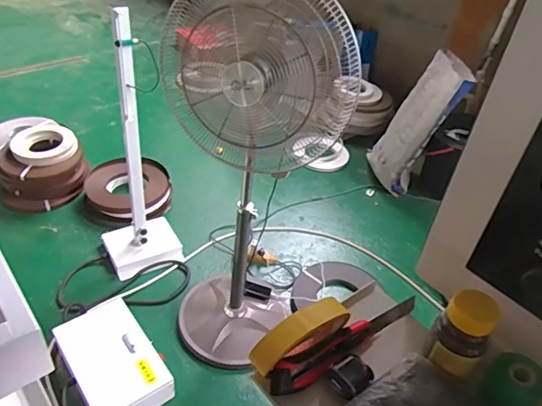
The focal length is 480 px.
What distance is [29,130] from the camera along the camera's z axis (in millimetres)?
2102

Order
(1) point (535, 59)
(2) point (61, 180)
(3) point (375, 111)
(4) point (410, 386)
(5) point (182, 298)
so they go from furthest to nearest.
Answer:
(3) point (375, 111) > (2) point (61, 180) > (5) point (182, 298) > (4) point (410, 386) > (1) point (535, 59)

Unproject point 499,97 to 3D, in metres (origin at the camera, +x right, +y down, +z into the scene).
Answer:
(0.213, -0.099, 0.462)

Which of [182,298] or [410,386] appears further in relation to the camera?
[182,298]

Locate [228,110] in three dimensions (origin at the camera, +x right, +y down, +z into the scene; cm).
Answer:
(-10.3, -22.4, 116.4)

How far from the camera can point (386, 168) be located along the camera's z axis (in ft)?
8.208

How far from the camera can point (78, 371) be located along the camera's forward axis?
1.490 meters

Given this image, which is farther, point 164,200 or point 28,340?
point 164,200

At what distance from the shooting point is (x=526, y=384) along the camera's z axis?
19.02 inches

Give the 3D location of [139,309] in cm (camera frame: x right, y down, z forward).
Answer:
(-50.1, 40.4, 178.7)

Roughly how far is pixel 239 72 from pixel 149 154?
161.0 cm

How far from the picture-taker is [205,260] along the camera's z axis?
6.708 ft

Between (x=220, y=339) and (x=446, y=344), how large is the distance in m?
1.311

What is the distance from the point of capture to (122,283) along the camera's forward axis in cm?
185.5

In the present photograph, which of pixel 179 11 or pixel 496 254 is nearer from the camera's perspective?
pixel 496 254

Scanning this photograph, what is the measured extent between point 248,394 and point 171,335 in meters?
0.356

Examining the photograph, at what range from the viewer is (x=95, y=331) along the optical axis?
5.168 ft

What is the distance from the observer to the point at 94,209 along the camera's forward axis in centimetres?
211.6

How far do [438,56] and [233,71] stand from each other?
65.14 inches

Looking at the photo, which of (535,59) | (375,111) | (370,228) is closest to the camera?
(535,59)

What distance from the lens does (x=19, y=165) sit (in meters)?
2.032

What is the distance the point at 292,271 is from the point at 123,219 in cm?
74.9

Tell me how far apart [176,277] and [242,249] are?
1.483 ft
